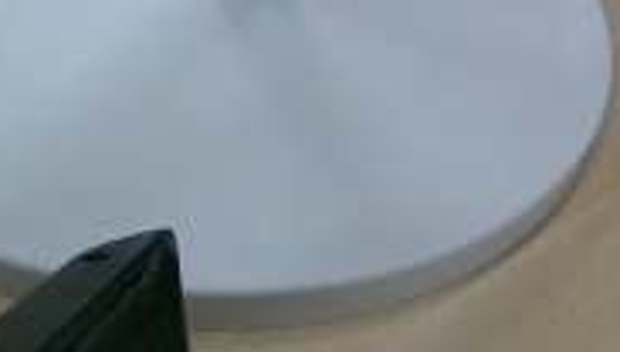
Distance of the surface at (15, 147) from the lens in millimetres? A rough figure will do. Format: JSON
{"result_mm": 161}
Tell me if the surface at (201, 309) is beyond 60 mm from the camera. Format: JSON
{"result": true}
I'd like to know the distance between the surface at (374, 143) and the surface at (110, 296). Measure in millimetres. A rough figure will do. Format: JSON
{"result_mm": 99}
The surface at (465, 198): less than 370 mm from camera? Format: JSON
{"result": true}
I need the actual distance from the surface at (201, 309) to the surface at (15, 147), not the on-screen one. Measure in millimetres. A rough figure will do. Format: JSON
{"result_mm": 53}
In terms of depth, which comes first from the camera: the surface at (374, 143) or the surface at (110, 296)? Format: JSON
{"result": "surface at (110, 296)"}
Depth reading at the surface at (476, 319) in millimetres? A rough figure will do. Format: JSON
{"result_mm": 153}
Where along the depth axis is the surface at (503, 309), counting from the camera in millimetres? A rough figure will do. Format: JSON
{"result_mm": 155}
